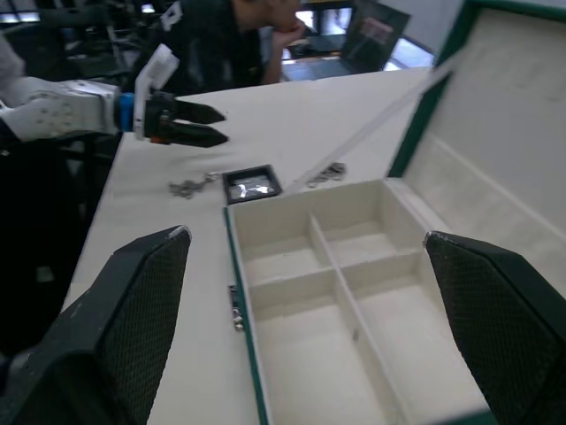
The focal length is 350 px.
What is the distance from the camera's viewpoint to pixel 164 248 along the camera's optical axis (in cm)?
7.9

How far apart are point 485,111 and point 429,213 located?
96 mm

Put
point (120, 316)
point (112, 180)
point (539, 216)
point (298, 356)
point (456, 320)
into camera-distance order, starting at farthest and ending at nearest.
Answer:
point (112, 180) → point (298, 356) → point (539, 216) → point (456, 320) → point (120, 316)

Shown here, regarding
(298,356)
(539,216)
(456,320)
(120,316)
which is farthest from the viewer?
(298,356)

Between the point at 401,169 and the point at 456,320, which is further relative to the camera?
the point at 401,169

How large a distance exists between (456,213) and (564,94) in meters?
0.11

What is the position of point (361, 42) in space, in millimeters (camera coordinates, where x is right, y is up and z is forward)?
(259, 562, 1132)

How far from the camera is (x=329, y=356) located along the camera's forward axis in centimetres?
26.5

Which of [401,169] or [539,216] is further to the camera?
[401,169]

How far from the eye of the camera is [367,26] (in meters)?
1.11

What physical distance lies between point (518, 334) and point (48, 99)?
48.2cm

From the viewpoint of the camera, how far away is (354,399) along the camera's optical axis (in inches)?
9.41

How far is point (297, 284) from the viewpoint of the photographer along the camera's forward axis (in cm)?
29.0

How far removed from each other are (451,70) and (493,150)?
3.36 inches

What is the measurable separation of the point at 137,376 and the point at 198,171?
446mm

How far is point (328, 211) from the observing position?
0.36m

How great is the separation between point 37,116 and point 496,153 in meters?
0.47

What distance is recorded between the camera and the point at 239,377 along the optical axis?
25.9cm

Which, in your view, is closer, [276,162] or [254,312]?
[254,312]

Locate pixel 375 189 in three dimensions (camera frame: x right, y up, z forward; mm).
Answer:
(95, 25, 356)

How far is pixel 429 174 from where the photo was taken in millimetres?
321

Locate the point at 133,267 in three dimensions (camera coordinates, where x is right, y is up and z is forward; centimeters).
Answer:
(-3.0, -1.1, 7.0)

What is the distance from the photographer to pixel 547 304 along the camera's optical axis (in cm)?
6.4
